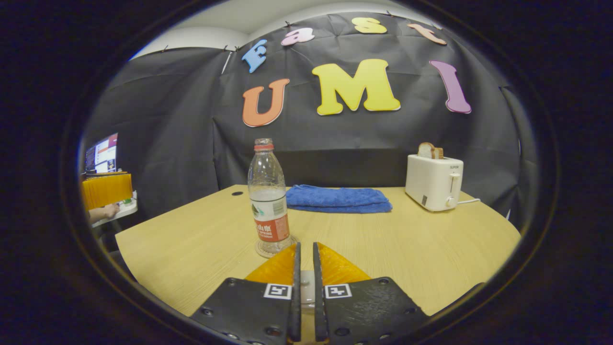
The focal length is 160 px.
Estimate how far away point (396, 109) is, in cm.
47.9
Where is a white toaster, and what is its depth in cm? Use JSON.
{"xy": [433, 186], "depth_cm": 31.4}
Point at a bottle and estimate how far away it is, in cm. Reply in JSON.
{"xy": [265, 176], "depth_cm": 22.5}
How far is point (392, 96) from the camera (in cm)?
47.2
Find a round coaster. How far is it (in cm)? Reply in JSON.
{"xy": [266, 254], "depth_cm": 24.8}
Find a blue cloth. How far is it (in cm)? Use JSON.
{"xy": [309, 198], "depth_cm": 50.1}
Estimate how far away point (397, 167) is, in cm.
53.6
